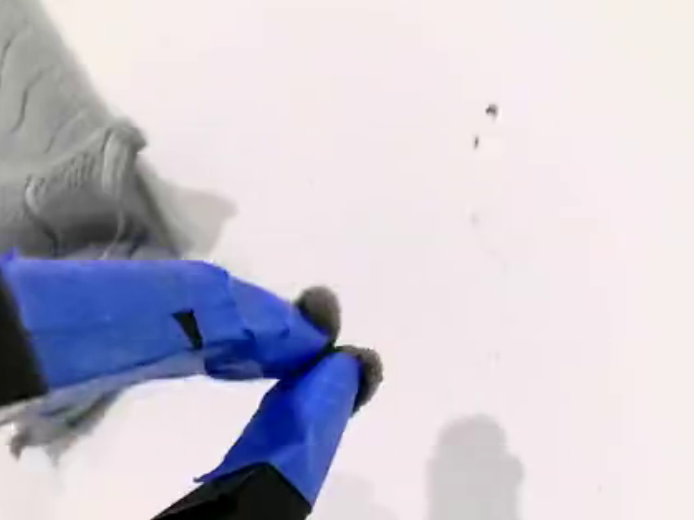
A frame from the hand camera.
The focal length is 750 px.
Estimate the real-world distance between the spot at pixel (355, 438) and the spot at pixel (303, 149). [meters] About 0.091 m apart.
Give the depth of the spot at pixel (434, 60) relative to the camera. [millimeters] Close to 224 mm.
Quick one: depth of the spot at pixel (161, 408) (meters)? About 0.247 m from the camera.
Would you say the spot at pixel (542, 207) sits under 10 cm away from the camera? Nope.
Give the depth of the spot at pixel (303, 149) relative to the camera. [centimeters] The depth is 23.9 cm.
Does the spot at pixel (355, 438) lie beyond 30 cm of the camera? Nope.
